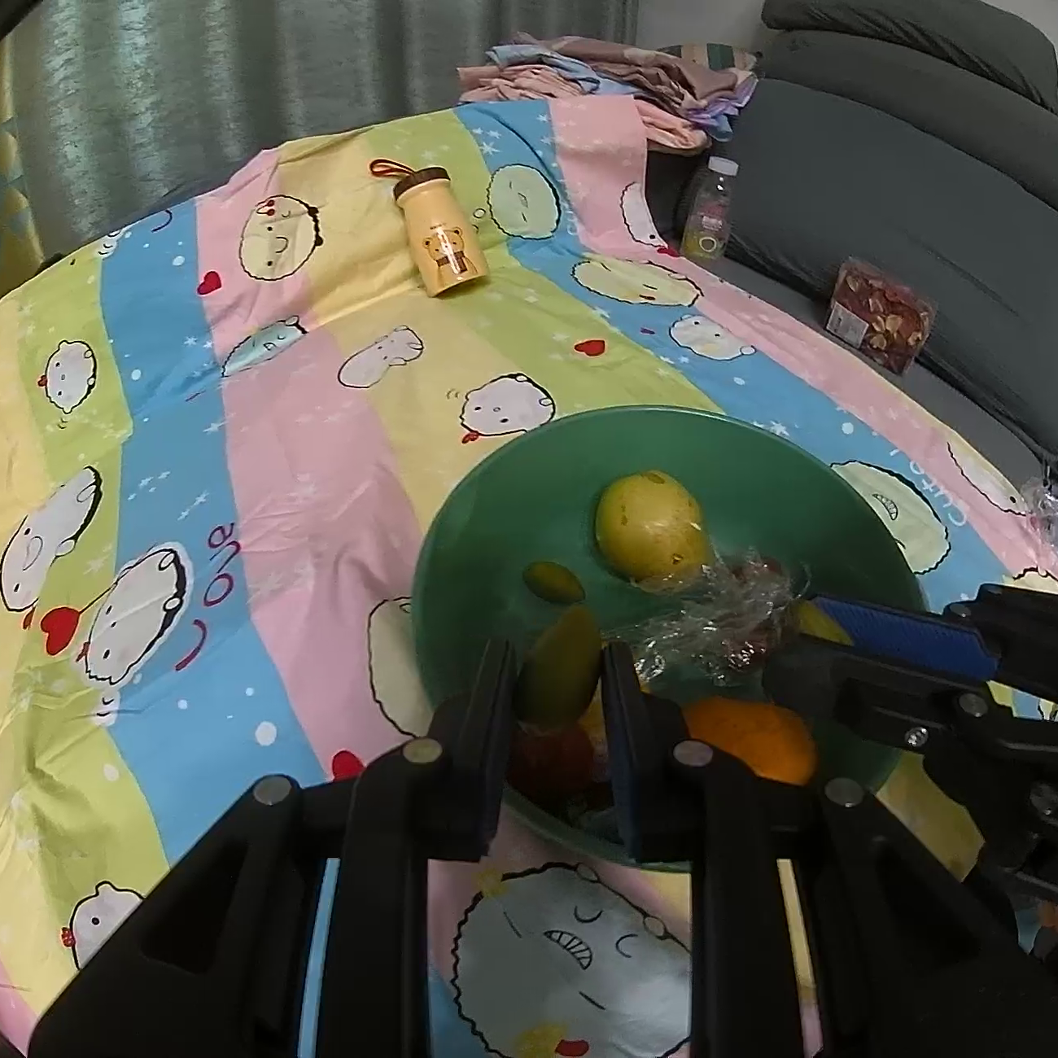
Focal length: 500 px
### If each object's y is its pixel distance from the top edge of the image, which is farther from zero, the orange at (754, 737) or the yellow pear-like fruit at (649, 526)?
The orange

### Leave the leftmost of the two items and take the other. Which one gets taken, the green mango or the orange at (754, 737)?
The orange

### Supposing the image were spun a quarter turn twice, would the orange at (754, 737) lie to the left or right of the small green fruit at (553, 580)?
Left

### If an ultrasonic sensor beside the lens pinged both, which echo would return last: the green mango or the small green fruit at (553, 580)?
The small green fruit

